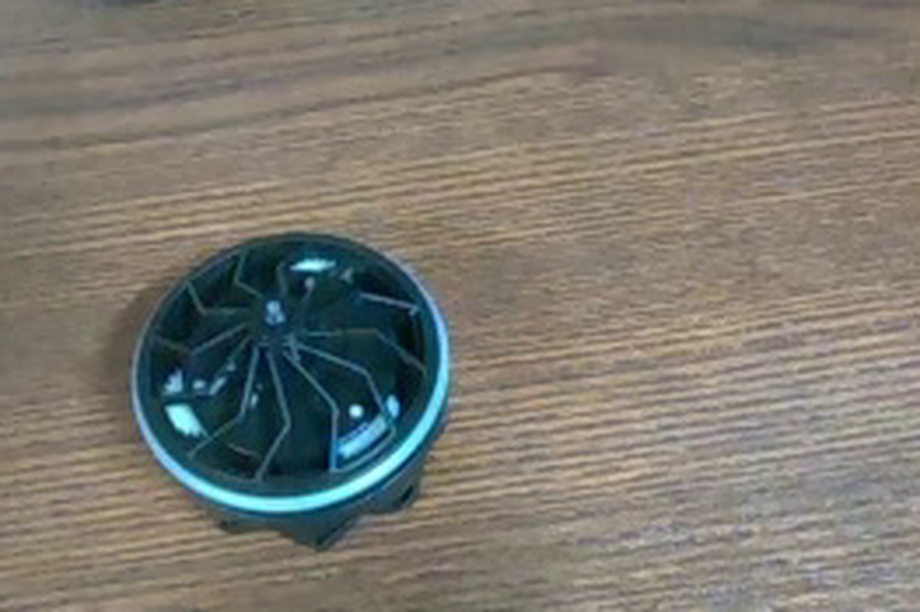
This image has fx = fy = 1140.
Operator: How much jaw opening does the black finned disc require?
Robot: The black finned disc: about 5.2 cm.
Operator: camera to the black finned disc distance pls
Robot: It's about 18.9 cm away.
